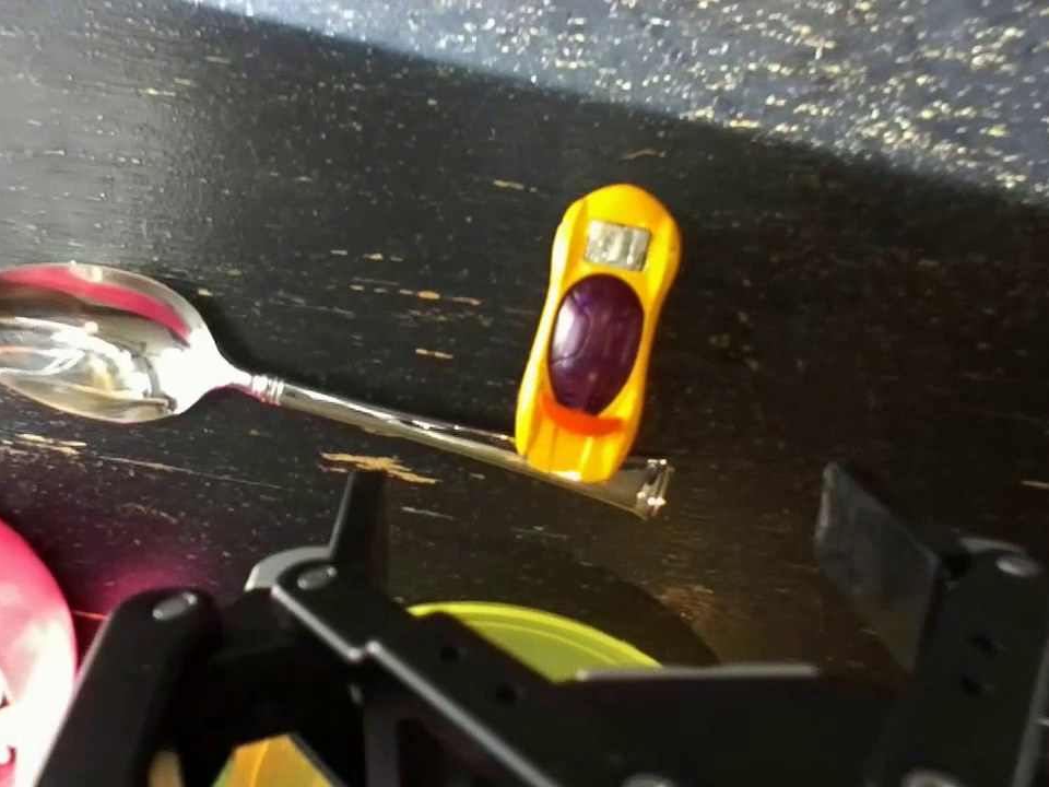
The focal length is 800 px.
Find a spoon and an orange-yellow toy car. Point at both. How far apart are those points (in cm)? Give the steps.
Spoon: pixel (75, 331), depth ≈ 20.6 cm
Orange-yellow toy car: pixel (614, 263), depth ≈ 19.6 cm
Offset in the image plane ≈ 13.7 cm
Depth offset = 20.6 - 19.6 = 1.0 cm
Distance = √(offset in the image plane² + depth offset²) = √(13.7² + 1.0²) = 13.7 cm
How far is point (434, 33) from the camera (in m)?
0.204
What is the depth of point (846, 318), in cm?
20.8
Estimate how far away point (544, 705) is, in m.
0.081
